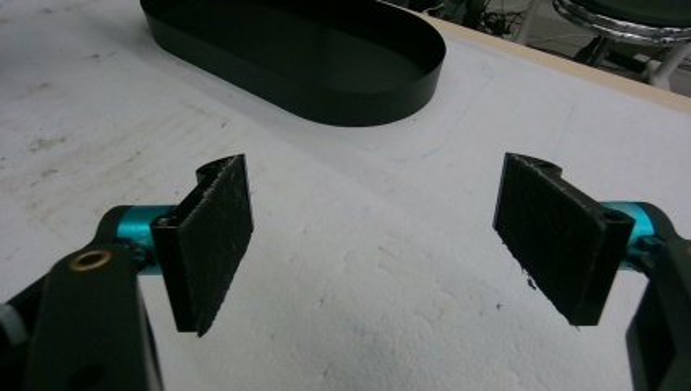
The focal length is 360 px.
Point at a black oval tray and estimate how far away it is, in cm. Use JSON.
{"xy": [339, 59], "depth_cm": 32.0}
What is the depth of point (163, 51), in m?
0.32
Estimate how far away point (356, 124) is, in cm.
25.7
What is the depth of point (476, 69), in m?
0.32
